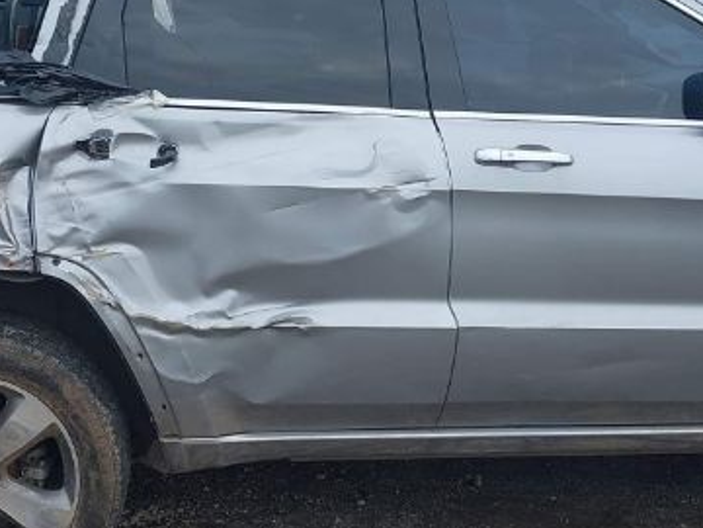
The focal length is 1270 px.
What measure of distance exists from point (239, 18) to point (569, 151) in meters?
0.96

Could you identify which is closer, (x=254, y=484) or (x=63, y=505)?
(x=63, y=505)

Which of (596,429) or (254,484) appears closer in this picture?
(596,429)

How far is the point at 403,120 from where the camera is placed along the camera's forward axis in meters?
3.39

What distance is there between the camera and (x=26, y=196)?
10.5 feet

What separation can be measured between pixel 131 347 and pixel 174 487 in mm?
1222

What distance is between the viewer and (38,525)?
132 inches

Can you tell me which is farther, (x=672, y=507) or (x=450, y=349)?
(x=672, y=507)

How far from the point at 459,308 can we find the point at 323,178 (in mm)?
507

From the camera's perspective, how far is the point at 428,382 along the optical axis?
3442 mm

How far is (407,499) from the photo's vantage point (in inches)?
169

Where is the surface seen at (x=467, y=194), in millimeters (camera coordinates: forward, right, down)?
(3349, 307, -184)

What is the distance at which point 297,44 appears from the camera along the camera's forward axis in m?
3.42

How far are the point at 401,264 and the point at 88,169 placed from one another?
2.78ft

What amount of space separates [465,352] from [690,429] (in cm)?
75

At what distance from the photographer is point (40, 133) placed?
10.5 ft

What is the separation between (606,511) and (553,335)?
1.07m

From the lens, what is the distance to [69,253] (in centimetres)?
322

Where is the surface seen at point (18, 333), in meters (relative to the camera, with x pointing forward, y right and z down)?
(3.30, -0.86, 0.18)

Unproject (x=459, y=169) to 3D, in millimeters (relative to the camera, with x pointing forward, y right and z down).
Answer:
(3347, 286, -251)

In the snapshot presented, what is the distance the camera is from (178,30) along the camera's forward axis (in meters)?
3.38
